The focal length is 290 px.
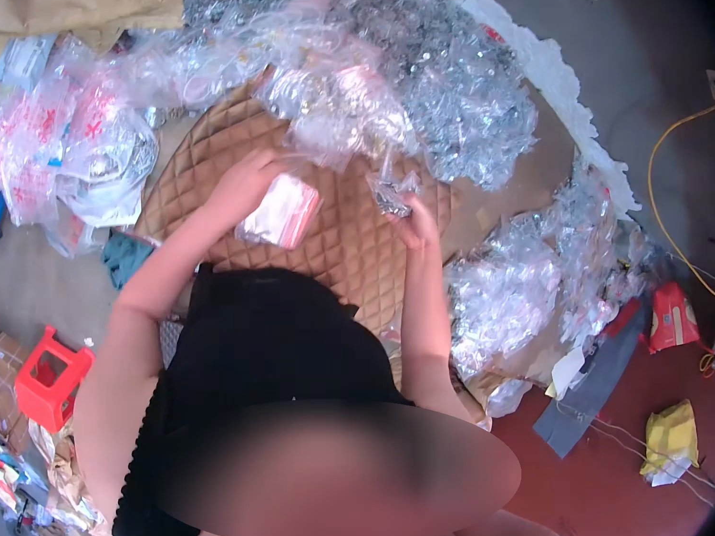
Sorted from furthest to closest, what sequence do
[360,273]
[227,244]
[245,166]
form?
[360,273], [227,244], [245,166]

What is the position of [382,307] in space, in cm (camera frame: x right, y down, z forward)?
(6.2, 9.6, 72.3)

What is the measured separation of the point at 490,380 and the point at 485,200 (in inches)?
39.72

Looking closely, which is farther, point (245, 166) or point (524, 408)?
point (524, 408)

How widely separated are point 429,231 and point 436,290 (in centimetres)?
9.9

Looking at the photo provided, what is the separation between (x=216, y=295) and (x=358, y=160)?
1.256 ft

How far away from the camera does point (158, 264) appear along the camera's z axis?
0.30 meters

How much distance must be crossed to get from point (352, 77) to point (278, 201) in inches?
11.35

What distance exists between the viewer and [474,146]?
23.69 inches

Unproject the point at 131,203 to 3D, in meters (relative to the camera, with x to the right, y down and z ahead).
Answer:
(-0.425, -0.126, 0.425)

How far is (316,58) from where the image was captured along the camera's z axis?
42.9 centimetres

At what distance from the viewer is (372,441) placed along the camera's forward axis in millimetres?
292

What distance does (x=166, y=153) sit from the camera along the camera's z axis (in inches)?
18.78

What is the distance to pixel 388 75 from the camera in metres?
0.50

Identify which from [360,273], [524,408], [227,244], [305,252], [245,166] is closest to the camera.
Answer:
[245,166]

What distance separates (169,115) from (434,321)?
63.2 centimetres

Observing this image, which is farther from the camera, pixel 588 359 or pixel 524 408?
pixel 524 408

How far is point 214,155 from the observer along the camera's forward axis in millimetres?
494

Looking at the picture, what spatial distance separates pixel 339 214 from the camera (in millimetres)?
629

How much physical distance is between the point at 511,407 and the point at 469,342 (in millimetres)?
997

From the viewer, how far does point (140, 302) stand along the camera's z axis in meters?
0.29

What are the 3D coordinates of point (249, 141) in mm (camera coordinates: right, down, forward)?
(-206, -249, 509)
